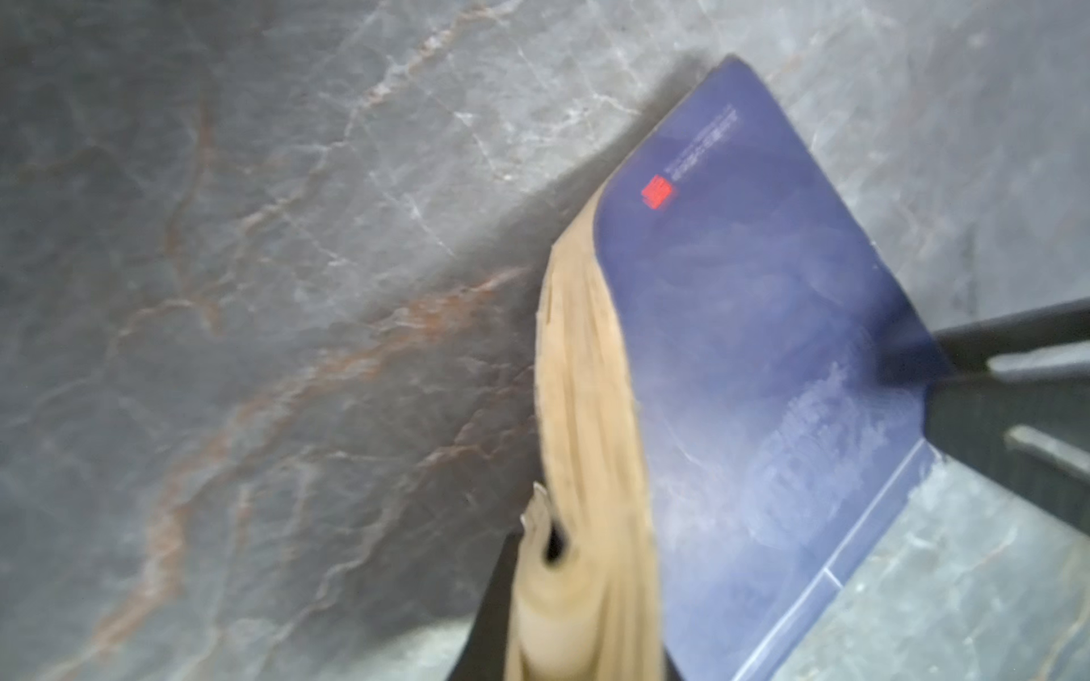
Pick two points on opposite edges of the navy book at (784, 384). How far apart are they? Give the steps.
True span ~ 15.4 cm
Edge pixels: (728, 59), (823, 608)
Span in the image = sqrt((823 - 728)**2 + (608 - 59)**2) = 557 px
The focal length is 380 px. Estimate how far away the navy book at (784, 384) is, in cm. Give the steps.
Depth = focal length * true span / span in the image = 380 * 15.4 / 557 = 10.5 cm
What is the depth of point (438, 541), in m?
0.10
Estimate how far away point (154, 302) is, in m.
0.08
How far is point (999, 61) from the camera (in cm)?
13.3
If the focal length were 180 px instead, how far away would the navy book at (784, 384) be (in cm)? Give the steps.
Depth = focal length * true span / span in the image = 180 * 15.4 / 557 = 5.0 cm
